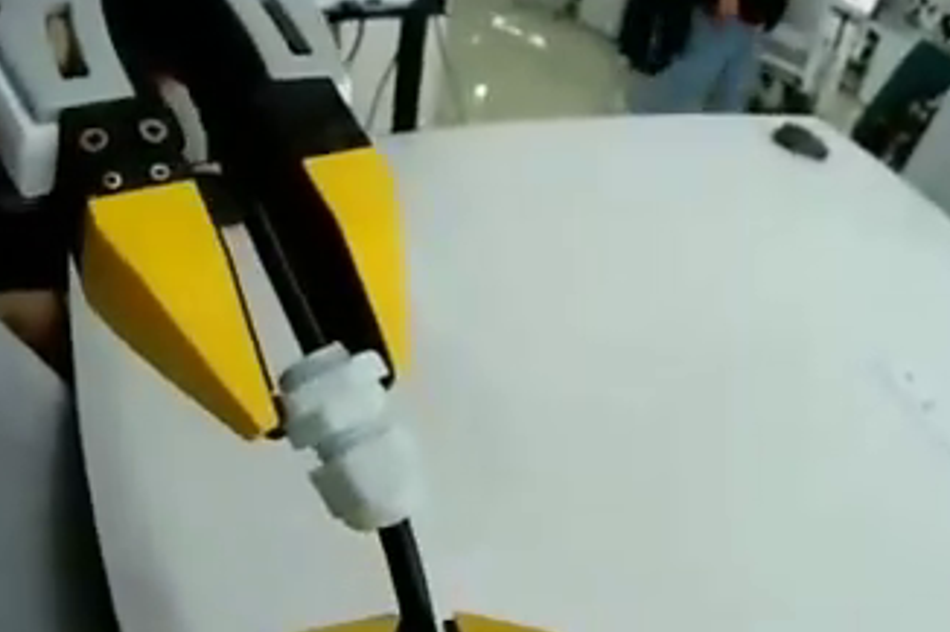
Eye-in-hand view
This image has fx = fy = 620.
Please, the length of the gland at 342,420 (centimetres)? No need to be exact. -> Around 3 cm long.
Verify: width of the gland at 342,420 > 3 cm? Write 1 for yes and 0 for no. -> 0
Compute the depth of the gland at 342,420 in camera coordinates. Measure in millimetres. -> Depth: 103 mm.
